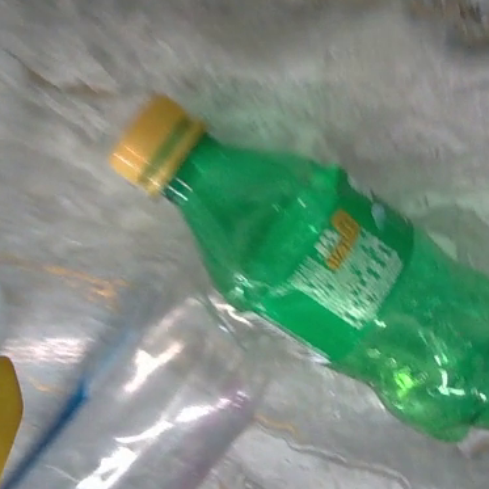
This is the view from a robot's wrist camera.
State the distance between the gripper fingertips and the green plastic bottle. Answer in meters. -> Approx. 0.062m.
